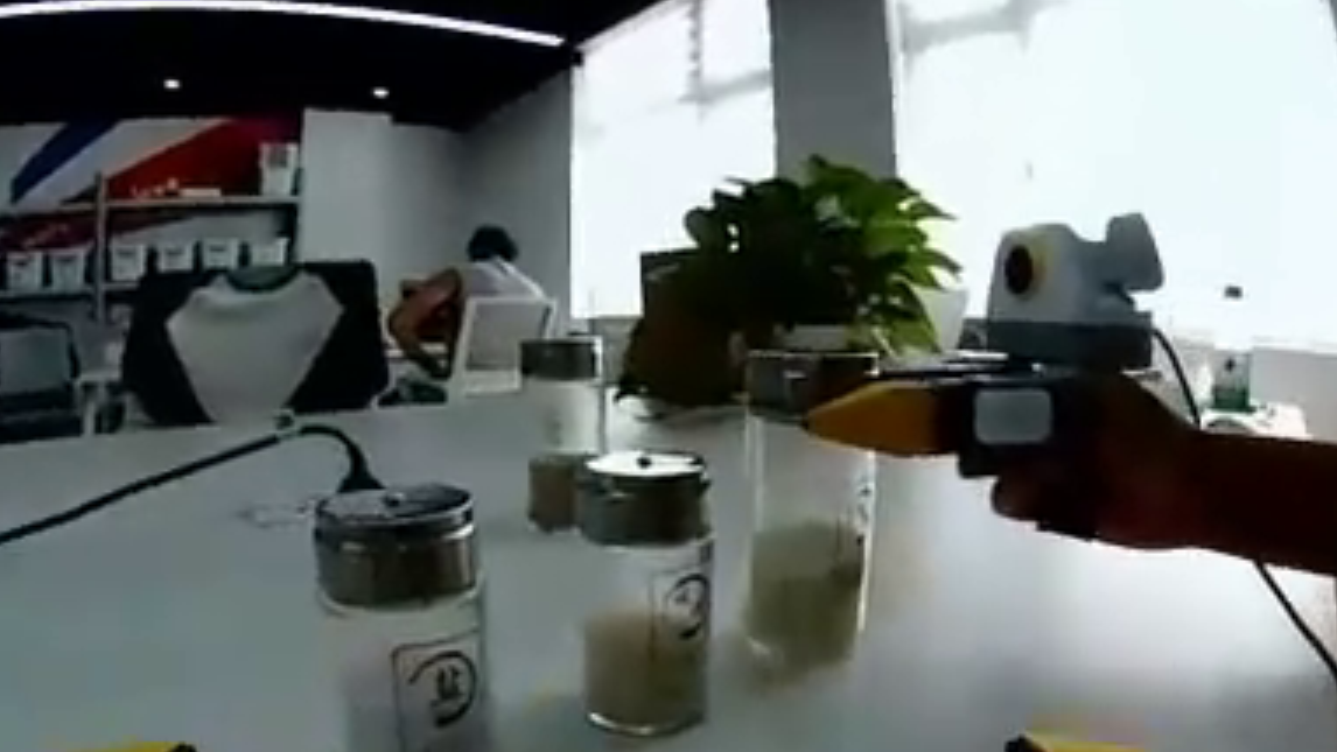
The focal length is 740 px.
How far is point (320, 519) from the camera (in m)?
0.173
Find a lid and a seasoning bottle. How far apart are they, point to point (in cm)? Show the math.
Lid: pixel (635, 494), depth ≈ 22.0 cm
Seasoning bottle: pixel (400, 582), depth ≈ 17.1 cm
Difference across the image ≈ 6.1 cm
Depth difference = 22.0 - 17.1 = 4.9 cm
Total distance = sqrt(difference across the image^2 + depth difference^2) = sqrt(6.1^2 + 4.9^2) = 7.8 cm
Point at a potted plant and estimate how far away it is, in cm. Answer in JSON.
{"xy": [820, 257], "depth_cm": 90.2}
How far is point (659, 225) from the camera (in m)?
3.778
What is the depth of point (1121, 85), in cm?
174.6
